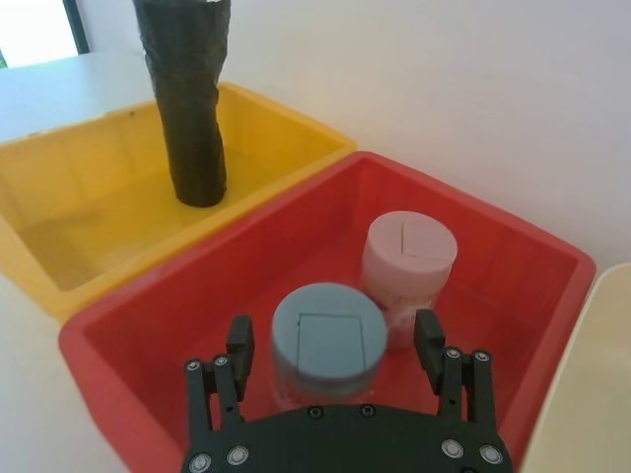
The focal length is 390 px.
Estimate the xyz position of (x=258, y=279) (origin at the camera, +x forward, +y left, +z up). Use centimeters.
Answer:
(26.8, 3.9, -3.0)

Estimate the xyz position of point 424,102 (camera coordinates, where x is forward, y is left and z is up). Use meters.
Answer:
(0.334, -0.094, 0.114)

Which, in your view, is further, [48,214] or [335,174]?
[48,214]

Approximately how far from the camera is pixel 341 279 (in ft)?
0.971

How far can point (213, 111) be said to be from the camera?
29.9 cm

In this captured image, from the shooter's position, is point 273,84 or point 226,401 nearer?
point 226,401

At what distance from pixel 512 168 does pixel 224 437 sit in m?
0.299

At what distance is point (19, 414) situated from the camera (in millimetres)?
209

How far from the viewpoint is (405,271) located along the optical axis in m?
0.201

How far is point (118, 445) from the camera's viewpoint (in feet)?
0.462

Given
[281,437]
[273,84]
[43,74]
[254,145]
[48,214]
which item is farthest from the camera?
[43,74]

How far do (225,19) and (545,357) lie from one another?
0.279 meters

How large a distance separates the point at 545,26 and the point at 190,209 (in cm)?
30.1

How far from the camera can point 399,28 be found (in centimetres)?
31.6

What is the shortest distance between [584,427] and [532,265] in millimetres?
98

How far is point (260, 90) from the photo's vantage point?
1.475 ft

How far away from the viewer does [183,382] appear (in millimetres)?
227

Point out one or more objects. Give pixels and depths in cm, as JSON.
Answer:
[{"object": "matt blue lid", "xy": [328, 340], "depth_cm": 16.2}, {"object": "yellow bin", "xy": [79, 188], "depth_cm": 32.9}, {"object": "red bin", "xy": [148, 326], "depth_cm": 20.5}, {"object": "garbage bag", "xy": [190, 98], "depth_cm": 27.8}]
